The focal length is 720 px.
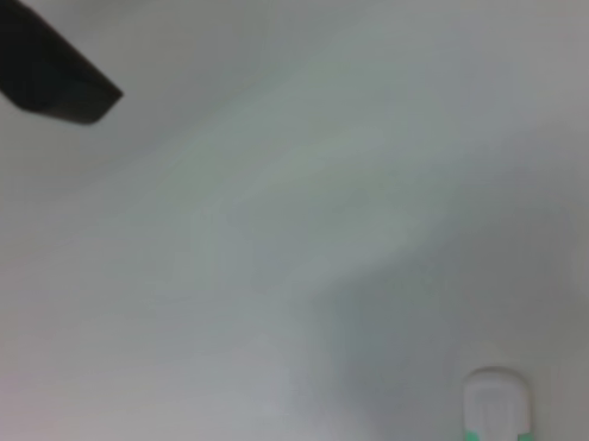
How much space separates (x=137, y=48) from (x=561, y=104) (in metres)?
0.115

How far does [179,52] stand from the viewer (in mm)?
200

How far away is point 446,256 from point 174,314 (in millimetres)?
76

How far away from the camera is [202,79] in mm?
199

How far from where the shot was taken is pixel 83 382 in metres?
0.207

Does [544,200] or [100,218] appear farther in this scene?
[100,218]

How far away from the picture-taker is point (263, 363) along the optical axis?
0.195 meters

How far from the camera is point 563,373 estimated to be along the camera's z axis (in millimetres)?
178

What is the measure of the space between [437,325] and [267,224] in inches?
2.05

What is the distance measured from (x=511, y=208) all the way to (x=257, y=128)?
0.070m

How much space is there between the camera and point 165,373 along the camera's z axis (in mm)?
201

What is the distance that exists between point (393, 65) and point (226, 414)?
10.3 cm

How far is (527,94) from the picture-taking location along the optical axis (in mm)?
179

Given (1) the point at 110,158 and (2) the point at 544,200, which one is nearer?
(2) the point at 544,200

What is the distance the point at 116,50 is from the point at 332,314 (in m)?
0.096

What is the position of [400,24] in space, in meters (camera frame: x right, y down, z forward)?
(0.028, -0.051, 0.186)

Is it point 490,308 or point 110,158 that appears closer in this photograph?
point 490,308

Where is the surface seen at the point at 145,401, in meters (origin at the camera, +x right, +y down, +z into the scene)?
(-0.041, 0.050, 0.203)

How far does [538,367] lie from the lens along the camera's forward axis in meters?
0.179

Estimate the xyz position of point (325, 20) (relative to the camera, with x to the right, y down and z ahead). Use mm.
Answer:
(8, -53, 191)

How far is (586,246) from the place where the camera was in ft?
0.578
